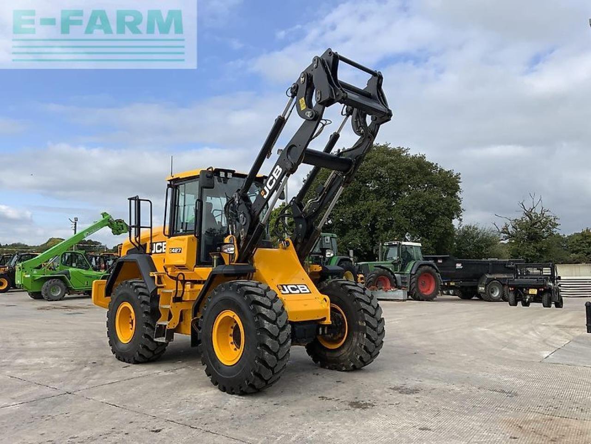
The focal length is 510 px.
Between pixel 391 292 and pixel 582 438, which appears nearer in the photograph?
pixel 582 438

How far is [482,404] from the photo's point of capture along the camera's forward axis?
5.59m

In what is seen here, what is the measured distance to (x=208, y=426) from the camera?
4820 mm

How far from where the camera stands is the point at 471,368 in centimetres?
754

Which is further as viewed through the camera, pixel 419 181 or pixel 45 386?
pixel 419 181

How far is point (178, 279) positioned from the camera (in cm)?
740

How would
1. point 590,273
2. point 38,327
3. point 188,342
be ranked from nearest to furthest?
1. point 188,342
2. point 38,327
3. point 590,273

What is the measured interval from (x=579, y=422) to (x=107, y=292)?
7293mm

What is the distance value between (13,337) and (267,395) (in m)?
7.14

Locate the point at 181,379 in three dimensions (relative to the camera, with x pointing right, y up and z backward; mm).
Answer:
(-1496, -2052, -6723)

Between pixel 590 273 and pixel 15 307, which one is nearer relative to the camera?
pixel 15 307

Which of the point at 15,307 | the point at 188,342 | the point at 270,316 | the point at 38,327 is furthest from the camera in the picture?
the point at 15,307

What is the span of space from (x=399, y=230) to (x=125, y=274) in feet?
93.6

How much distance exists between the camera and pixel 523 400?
580 cm

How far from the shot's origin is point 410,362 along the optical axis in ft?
25.8

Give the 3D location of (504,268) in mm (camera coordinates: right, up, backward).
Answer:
(9558, -2097, -23438)

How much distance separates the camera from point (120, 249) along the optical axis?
9523mm

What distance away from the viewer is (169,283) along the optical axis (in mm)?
7637

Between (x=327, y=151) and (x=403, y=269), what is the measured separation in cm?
1684

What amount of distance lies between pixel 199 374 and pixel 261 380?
5.35 ft

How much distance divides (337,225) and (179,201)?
29.9 meters

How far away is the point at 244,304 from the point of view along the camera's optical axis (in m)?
5.81

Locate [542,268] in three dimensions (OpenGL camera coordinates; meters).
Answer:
(9.62, -1.82, -19.97)
